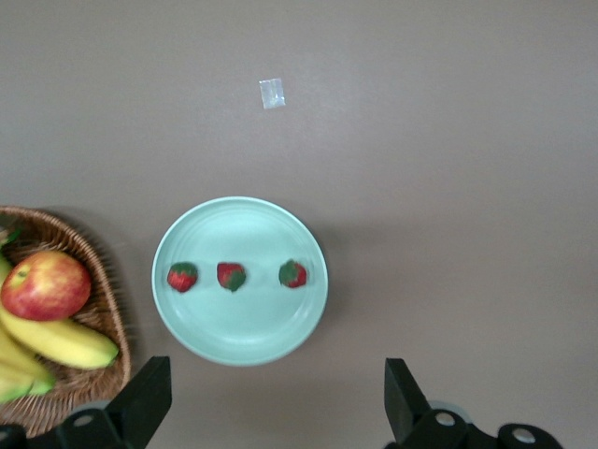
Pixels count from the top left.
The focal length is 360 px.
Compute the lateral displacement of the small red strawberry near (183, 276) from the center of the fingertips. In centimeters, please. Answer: 12.1 cm to the left
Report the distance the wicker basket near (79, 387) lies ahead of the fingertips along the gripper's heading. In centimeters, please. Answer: Approx. 26.2 cm
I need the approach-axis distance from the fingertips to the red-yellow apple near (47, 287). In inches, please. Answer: Approx. 7.5 in
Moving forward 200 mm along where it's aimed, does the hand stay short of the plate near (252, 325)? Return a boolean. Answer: True
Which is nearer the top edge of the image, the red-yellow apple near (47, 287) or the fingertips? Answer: The red-yellow apple near (47, 287)
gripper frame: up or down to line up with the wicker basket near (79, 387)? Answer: Down
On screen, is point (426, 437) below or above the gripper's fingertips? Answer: Below
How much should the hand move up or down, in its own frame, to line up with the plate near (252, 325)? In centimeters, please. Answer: 7.9 cm down
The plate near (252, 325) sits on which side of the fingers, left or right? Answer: Left
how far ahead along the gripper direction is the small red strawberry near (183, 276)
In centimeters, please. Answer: Approx. 23.5 cm
